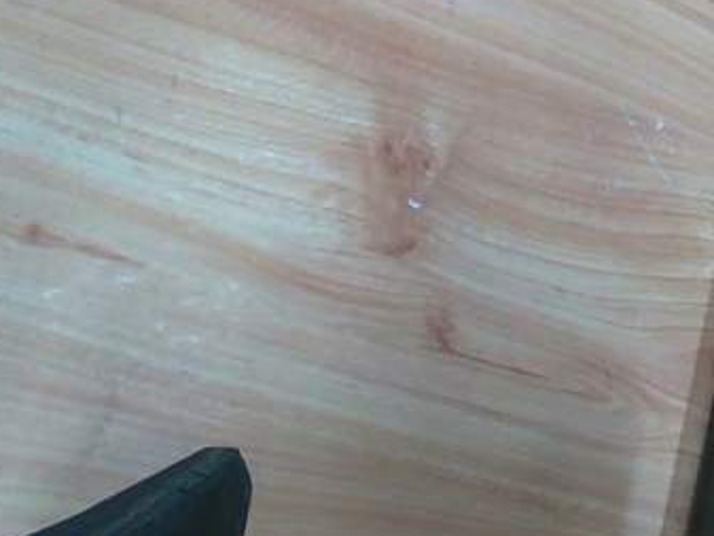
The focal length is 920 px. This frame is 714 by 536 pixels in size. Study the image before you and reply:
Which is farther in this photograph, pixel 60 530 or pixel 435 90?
pixel 435 90

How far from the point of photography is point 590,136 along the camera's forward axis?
196mm

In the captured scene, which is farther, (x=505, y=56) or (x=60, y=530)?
(x=505, y=56)

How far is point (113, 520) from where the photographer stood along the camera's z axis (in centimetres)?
11.3

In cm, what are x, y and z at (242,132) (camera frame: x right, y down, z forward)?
(-2.1, -2.6, 18.7)

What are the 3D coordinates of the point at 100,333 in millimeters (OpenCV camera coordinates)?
(-45, 12, 174)

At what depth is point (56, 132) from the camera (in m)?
0.183

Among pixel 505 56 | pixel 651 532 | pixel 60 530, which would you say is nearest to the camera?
pixel 60 530

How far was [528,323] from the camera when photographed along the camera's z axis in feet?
0.603

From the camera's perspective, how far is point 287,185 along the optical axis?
185 millimetres

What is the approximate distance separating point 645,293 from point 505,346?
34 millimetres

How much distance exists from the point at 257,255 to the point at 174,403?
0.104 feet

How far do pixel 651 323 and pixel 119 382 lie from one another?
0.346 feet

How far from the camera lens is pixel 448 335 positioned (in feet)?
0.595

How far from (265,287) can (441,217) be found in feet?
0.124

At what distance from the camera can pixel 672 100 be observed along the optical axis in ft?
0.659

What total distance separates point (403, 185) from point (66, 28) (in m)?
0.069

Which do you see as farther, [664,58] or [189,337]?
[664,58]

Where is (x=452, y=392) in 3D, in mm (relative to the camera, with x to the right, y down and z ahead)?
(19, 25, 178)

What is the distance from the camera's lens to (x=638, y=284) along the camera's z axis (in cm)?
18.9

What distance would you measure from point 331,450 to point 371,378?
0.052ft

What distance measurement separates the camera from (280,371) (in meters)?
0.176

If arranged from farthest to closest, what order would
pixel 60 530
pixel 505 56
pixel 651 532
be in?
1. pixel 505 56
2. pixel 651 532
3. pixel 60 530
